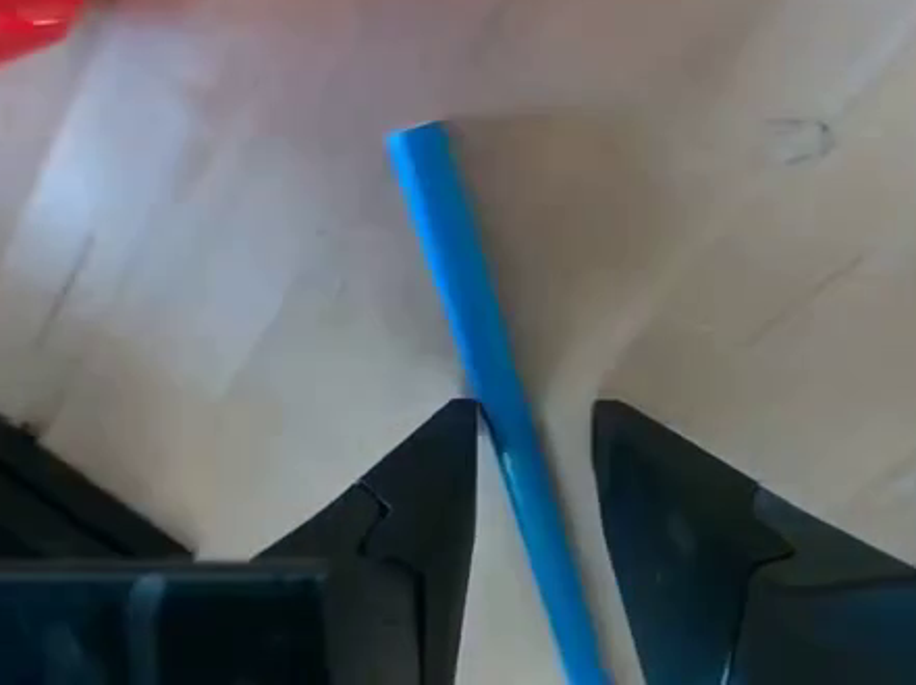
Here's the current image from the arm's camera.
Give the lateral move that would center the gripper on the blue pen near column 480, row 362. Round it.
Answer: left 1cm
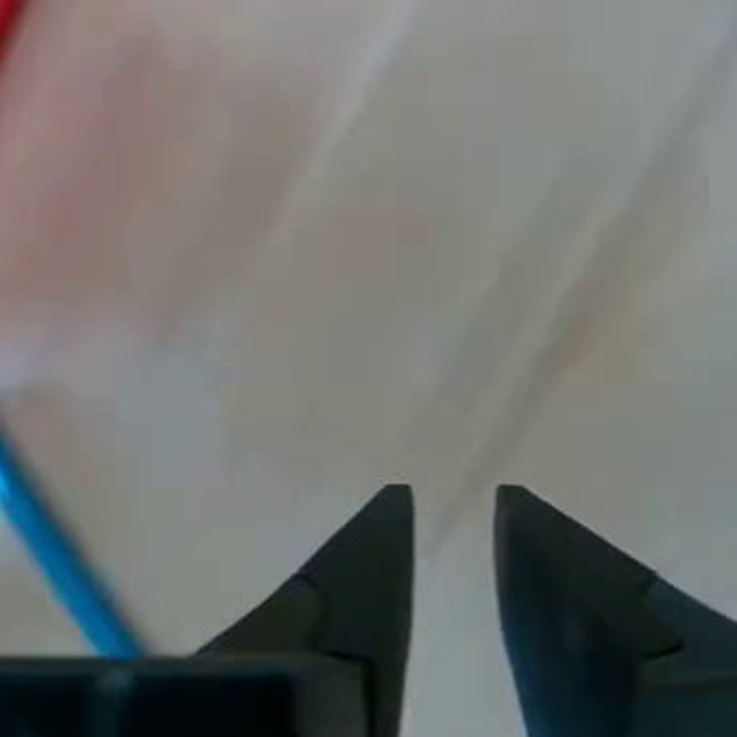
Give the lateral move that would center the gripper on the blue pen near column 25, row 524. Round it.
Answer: left 11cm
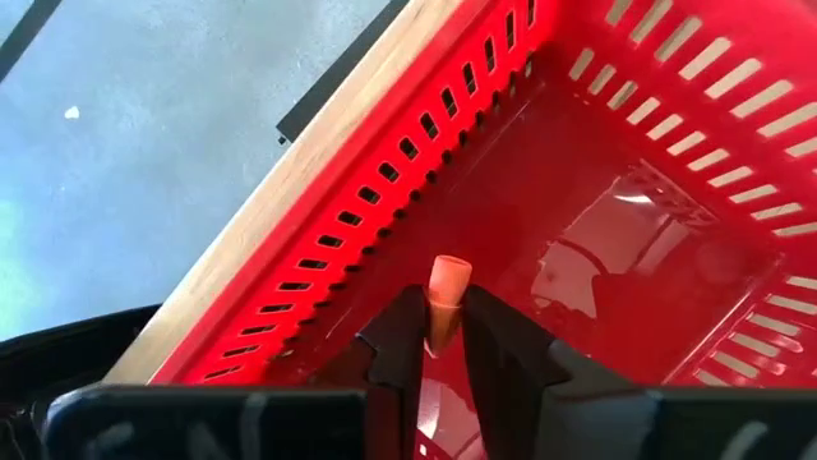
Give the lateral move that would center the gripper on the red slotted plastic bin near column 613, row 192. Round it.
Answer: right 5cm
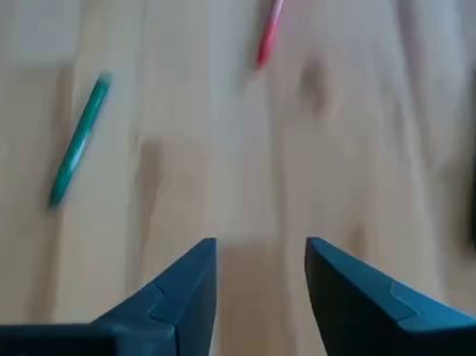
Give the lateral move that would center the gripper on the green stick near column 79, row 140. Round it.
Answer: left 10cm
